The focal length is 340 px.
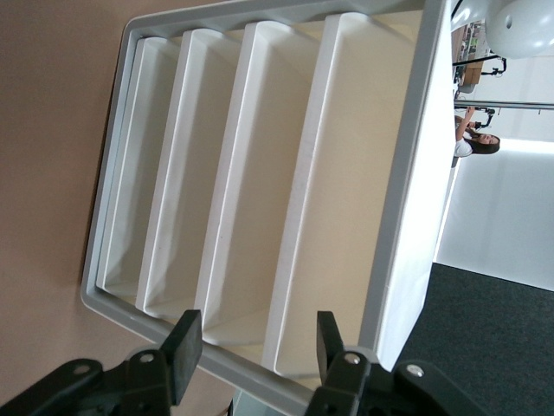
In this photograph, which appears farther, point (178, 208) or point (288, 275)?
point (178, 208)

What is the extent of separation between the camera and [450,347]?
227.2 centimetres

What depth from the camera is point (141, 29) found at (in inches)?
12.43

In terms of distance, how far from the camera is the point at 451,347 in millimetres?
2267

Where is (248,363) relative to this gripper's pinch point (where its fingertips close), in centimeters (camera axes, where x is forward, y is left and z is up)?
(8.0, 1.3, -4.8)

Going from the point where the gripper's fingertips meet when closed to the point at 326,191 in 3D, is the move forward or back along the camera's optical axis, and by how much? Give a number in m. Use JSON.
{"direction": "forward", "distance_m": 0.067}

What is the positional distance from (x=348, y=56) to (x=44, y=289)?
334 millimetres

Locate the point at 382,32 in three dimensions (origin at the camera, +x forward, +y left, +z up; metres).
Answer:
(0.227, -0.070, 0.122)

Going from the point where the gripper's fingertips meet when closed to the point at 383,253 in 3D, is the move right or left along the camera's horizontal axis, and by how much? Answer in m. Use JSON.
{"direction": "right", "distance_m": 0.071}

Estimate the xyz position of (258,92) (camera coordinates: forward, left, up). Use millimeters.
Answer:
(266, 17, 95)

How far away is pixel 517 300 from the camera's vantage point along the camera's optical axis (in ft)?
7.242

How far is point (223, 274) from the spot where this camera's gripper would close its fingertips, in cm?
11.2

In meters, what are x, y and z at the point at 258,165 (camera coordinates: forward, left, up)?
(0.267, 0.017, 0.036)

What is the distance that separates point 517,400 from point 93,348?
8.266 ft

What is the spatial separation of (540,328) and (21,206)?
8.782ft

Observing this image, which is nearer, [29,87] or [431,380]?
[431,380]

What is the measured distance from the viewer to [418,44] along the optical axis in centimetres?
19.2

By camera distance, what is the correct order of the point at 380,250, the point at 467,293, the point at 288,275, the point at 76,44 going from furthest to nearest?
the point at 467,293 > the point at 76,44 > the point at 288,275 > the point at 380,250

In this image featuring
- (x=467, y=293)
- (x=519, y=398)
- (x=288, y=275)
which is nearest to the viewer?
(x=288, y=275)

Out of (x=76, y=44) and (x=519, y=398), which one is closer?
(x=76, y=44)

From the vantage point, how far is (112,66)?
1.061 feet

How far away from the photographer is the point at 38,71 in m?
0.273

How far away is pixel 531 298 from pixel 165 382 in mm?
2714

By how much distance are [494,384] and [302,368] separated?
248.6 centimetres

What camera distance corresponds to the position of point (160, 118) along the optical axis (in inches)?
13.48

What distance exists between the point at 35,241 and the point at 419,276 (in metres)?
0.373

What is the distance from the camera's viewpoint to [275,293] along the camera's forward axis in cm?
23.2
